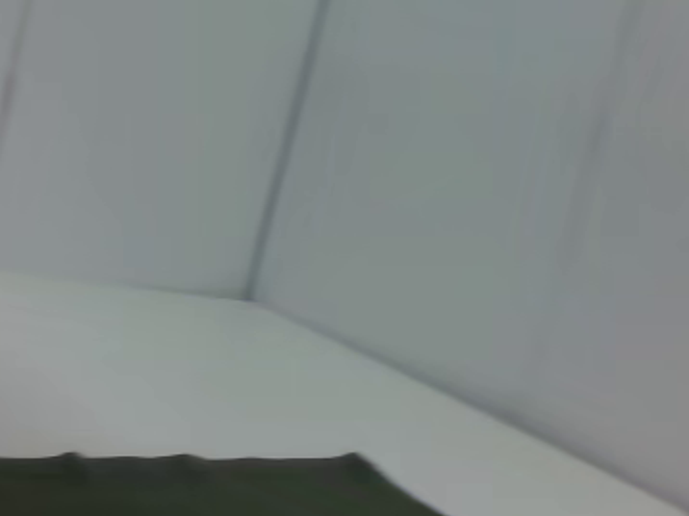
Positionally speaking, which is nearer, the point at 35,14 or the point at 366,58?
the point at 35,14

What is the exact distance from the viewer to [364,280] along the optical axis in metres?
1.302

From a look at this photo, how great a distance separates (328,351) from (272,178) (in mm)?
232

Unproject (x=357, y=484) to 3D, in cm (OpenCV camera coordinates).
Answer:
(0.8, 15.3, 80.4)

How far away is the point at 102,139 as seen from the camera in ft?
3.845

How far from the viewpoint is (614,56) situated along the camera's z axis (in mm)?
1119

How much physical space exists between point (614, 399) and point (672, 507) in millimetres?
107

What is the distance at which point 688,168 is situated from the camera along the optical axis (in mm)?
1065

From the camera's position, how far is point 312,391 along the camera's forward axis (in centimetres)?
105.0

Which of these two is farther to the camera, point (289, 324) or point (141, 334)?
point (289, 324)

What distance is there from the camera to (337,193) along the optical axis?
1.334 meters

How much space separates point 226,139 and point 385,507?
0.615 metres

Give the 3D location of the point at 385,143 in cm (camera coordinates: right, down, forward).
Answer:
(4.5, -12.6, 129.3)

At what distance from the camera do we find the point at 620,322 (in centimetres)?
109.8

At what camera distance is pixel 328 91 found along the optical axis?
1.348 m

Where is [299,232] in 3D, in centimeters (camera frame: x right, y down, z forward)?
(-5.3, -3.0, 137.1)

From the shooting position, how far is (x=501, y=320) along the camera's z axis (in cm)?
118.3

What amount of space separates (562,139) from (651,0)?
14.8 centimetres

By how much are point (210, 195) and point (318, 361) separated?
0.785 feet

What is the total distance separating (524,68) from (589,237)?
0.186 meters
